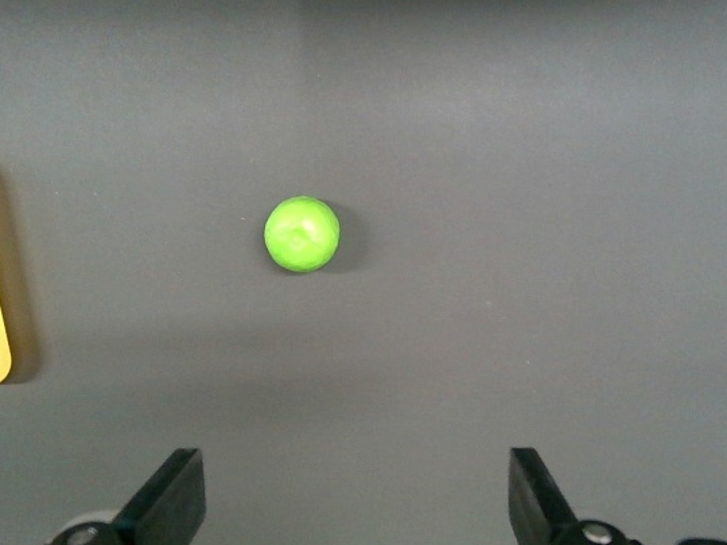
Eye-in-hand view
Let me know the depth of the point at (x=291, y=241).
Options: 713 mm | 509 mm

509 mm

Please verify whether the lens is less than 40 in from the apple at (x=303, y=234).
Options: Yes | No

Yes

